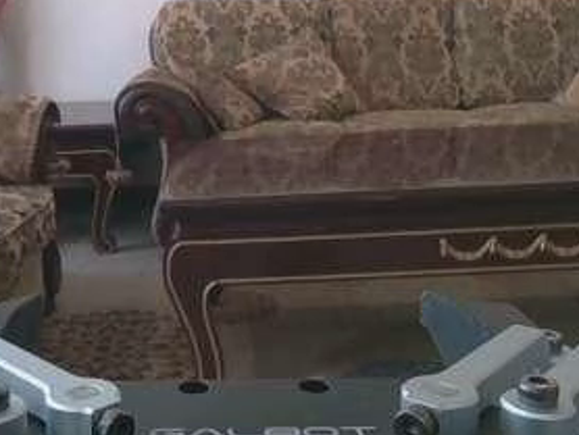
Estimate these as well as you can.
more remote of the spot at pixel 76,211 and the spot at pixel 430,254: spot at pixel 76,211
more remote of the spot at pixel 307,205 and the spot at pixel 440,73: spot at pixel 440,73
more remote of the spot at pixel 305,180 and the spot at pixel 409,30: spot at pixel 409,30
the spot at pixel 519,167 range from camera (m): 2.03
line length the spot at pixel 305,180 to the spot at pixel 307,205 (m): 0.15
